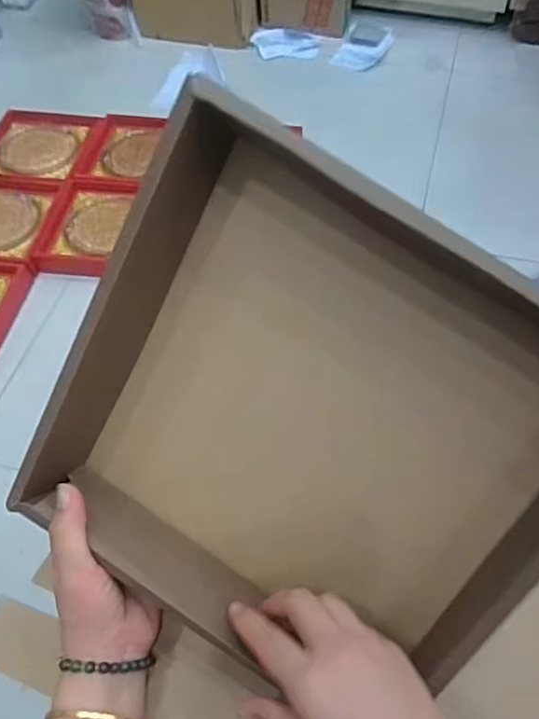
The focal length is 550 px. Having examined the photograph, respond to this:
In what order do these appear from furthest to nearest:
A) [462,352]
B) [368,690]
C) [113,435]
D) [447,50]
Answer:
[447,50], [113,435], [462,352], [368,690]

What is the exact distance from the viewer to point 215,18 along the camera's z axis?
6.580ft

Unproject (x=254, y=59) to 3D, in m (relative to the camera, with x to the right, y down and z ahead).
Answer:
(-0.033, -0.987, 2.036)

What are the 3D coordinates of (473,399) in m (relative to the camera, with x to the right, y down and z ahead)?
(0.139, 0.030, 0.357)

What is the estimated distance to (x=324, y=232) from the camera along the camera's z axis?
1.241 feet

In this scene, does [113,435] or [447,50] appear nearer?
[113,435]

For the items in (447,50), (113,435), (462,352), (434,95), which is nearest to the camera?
(462,352)

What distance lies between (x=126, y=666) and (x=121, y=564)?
0.07 metres

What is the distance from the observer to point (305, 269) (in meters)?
0.39

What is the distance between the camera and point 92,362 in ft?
1.22

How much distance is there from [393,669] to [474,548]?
100 millimetres

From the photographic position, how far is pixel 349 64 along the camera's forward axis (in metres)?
2.00

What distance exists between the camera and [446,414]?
366 millimetres

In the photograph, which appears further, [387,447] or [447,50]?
[447,50]

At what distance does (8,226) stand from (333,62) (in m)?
1.20

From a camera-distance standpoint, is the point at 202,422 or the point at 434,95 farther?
the point at 434,95

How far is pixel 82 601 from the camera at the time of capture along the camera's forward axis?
0.38m

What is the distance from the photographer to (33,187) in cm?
163.4

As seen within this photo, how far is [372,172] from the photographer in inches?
67.43

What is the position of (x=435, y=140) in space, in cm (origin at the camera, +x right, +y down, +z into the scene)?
(51.4, -64.4, 173.0)

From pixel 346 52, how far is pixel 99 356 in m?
1.99

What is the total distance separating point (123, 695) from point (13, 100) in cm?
193.6

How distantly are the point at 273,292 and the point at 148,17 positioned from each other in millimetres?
2002
